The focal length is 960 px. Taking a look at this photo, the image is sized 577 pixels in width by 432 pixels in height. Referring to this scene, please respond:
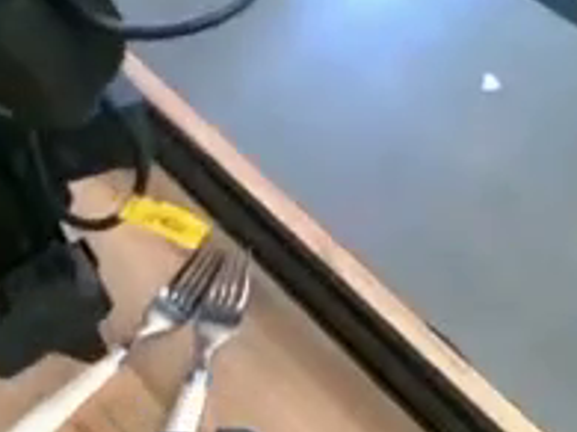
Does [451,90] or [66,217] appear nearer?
[66,217]

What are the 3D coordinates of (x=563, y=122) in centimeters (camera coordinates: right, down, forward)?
(48.4, -16.3, 187.8)

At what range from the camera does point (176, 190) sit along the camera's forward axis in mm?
580

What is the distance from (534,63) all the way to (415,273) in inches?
22.41

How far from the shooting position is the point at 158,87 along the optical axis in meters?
0.625

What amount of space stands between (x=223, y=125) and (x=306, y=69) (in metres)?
0.218

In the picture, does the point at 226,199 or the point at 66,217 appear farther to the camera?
the point at 226,199

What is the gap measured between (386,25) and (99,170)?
5.474ft

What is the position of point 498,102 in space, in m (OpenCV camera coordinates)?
(0.376, -0.206, 1.909)

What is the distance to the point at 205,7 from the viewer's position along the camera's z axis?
2.064 m

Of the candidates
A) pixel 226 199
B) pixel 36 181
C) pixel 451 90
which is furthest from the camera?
pixel 451 90

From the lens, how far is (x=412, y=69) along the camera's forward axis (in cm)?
195.8

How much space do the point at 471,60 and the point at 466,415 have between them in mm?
1569

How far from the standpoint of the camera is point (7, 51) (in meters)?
0.329

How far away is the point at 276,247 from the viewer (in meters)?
0.544

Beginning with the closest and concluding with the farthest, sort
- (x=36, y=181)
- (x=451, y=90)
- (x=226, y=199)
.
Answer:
(x=36, y=181) → (x=226, y=199) → (x=451, y=90)

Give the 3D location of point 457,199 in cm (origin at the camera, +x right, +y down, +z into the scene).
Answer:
(28.0, -2.4, 174.8)

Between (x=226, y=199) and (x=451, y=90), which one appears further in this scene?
(x=451, y=90)

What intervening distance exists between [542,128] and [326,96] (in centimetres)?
39.1

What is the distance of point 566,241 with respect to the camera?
169.7cm

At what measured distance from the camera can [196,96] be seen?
1.893 m

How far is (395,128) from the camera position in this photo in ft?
6.086

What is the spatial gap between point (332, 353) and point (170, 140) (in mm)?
172
